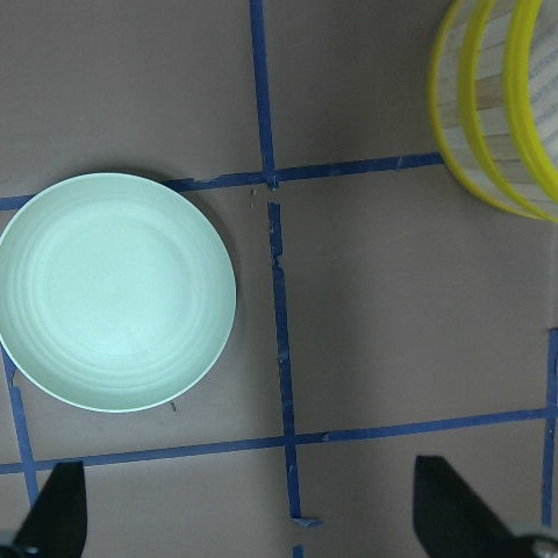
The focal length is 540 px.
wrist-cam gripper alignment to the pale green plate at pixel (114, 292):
9.1 cm to the left; 1.4 cm up
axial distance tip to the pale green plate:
29.9 cm
